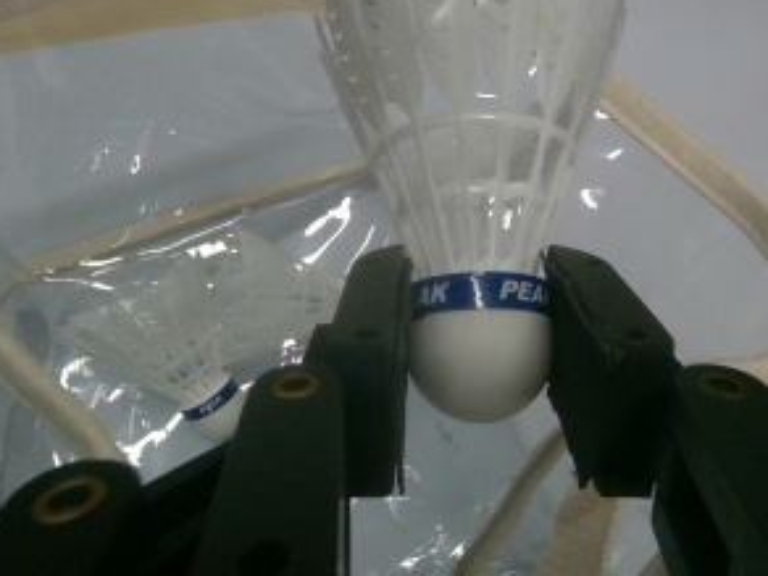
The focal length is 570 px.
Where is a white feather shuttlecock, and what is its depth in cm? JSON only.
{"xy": [238, 298], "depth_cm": 28.5}
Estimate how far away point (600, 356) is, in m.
0.075
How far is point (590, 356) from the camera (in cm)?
7.7
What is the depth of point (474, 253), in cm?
8.2
